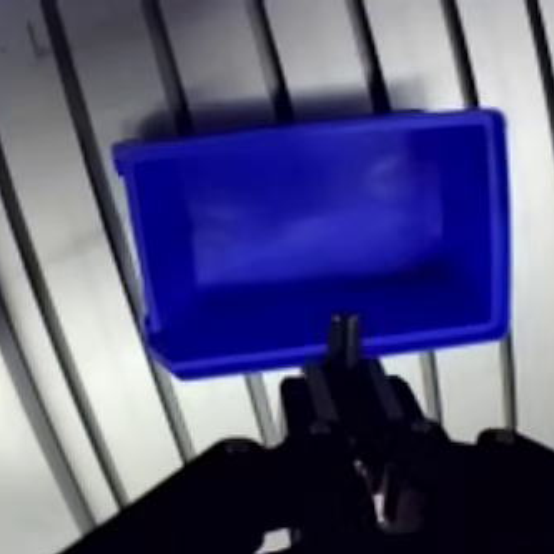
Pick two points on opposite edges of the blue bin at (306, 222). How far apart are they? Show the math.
Real size ≈ 16.8 cm
Opposite edges: (140, 262), (508, 222)
Size in pixels = √((508 − 140)² + (262 − 222)²) = 370 px
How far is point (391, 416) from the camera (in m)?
0.14
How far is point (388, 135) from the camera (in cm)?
31.0
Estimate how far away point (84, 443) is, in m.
0.37
